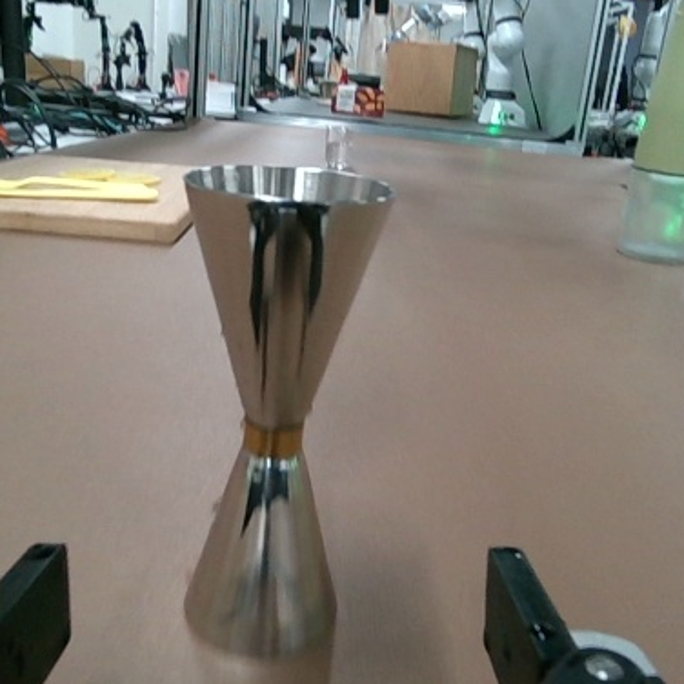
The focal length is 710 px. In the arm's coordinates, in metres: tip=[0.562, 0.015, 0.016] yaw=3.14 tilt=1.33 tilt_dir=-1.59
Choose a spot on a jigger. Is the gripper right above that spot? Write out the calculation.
Jigger: pixel (281, 393)
Going straight down, the gripper lands at: (280, 559)
Gap right in the picture ~ -0.002 m
Gap up in the picture ~ 0.013 m
Picture right, in the arm's axes = (cos(yaw), sin(yaw)) = (cos(3.14), sin(3.14)) = (-1.000, 0.002)
Picture up, in the arm's axes = (-sin(yaw), cos(yaw)) = (-0.002, -1.000)
Move = gap right * picture right + gap up * picture up = -0.002 * (-1.000, 0.002) + 0.013 * (-0.002, -1.000) = (0.002, -0.013) m
Goal = tip + move = (0.562, 0.015) + (0.002, -0.013) = (0.564, 0.002) m
Length of the move = sqrt(0.002**2 + (-0.013)**2) = 0.013 m
Lined up (within 0.02 m)? 0.013 < 0.02, so yes
